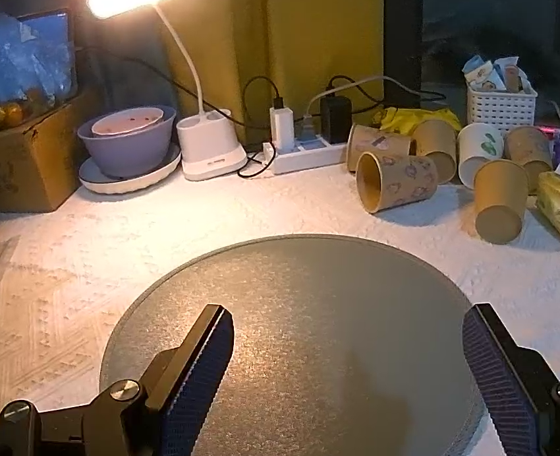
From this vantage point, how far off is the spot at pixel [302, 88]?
617 millimetres
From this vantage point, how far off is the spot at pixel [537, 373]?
73 millimetres
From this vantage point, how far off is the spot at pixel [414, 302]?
335 millimetres
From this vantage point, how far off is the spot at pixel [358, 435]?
237 millimetres
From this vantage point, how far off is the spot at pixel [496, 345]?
86 millimetres
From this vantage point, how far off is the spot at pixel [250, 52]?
598 millimetres
